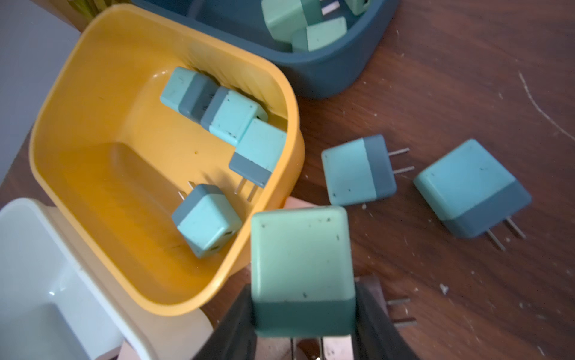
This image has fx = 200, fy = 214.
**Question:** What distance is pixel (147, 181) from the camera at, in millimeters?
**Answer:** 227mm

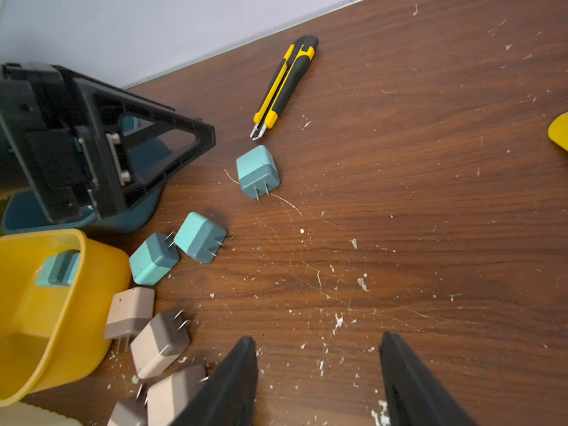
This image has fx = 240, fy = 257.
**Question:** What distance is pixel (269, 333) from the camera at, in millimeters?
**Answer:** 238mm

